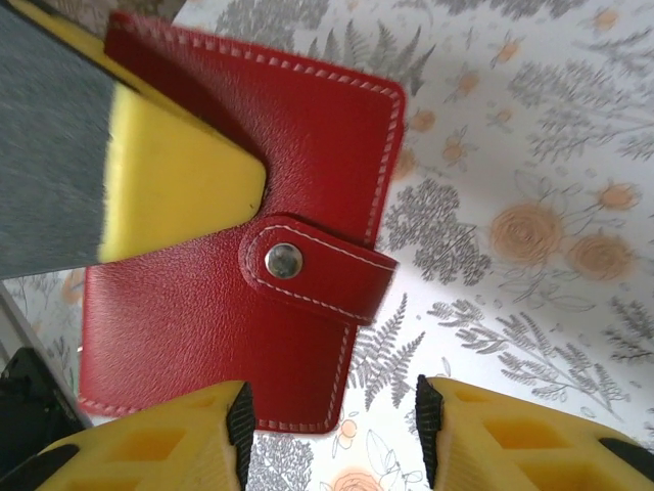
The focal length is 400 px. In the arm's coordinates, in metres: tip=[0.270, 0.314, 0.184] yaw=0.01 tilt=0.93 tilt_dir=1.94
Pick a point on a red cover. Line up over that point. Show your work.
Red cover: pixel (204, 317)
Where the gripper would land: (453, 408)
Error right in the image ≈ -0.037 m
Error up in the image ≈ 0.021 m
Image right, in the arm's axes = (cos(yaw), sin(yaw)) = (cos(0.01), sin(0.01)) = (1.000, 0.010)
Image up, in the arm's axes = (-sin(yaw), cos(yaw)) = (-0.010, 1.000)
Move = error right * image right + error up * image up = -0.037 * (1.000, 0.010) + 0.021 * (-0.010, 1.000) = (-0.037, 0.021) m
New position = tip + move = (0.270, 0.314) + (-0.037, 0.021) = (0.233, 0.335) m
Length of the move = sqrt((-0.037)^2 + 0.021^2) = 0.043 m
Already lined up (within 0.02 m)? 0.043 >= 0.02, so no
